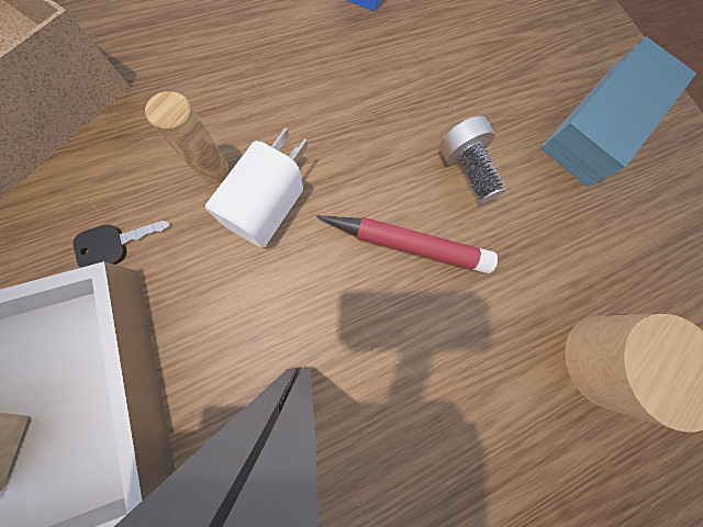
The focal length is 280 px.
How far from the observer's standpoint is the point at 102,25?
7.43 inches

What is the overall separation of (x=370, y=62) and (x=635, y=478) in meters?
0.305

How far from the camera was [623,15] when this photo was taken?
23.1 centimetres

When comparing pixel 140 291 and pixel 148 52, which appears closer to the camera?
pixel 140 291

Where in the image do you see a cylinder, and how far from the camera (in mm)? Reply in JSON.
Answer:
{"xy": [187, 135], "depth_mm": 130}

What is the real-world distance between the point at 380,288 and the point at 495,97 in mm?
167

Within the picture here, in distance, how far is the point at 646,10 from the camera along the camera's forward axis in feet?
4.260

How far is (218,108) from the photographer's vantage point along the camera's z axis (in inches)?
7.16

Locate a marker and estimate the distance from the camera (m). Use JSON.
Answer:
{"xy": [415, 243], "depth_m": 0.159}

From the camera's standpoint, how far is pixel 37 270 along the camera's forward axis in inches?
5.97

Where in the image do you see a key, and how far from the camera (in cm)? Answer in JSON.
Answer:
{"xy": [110, 243], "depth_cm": 15.5}

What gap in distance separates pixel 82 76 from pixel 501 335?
284 mm

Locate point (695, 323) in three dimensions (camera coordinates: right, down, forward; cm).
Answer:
(21.9, 3.8, 17.6)

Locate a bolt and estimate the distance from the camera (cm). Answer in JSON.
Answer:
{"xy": [473, 155], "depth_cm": 16.5}

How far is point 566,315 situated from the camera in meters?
0.170

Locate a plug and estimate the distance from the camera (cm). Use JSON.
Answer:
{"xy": [259, 191], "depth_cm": 13.5}

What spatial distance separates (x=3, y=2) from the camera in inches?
7.20

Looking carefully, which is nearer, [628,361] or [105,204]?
[628,361]

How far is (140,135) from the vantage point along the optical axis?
0.173 metres

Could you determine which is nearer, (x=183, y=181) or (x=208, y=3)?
(x=183, y=181)

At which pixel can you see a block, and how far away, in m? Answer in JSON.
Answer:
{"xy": [618, 113], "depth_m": 0.175}

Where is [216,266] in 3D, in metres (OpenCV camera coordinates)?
(-0.078, 0.002, 0.160)

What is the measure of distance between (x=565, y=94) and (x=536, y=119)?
35 millimetres
